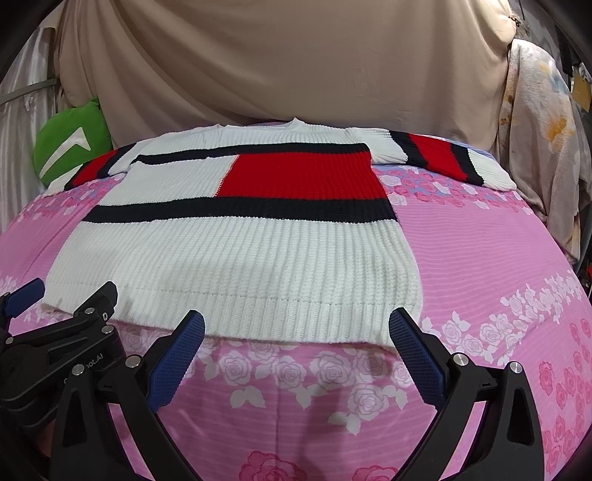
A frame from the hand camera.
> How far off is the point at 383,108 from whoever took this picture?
About 41.4 centimetres.
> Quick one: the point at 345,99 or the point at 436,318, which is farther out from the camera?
The point at 345,99.
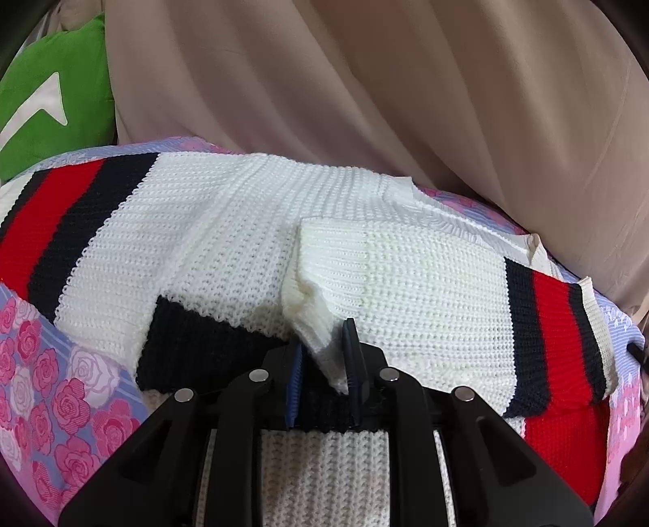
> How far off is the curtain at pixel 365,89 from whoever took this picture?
About 17.6 centimetres.
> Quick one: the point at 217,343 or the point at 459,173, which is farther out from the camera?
The point at 459,173.
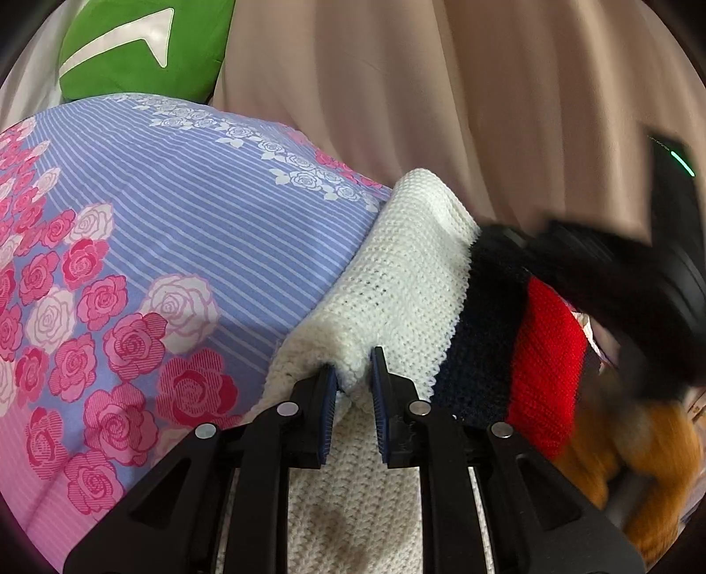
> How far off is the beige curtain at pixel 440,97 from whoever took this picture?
About 21.9 centimetres.
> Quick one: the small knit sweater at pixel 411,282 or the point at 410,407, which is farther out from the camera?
The small knit sweater at pixel 411,282.
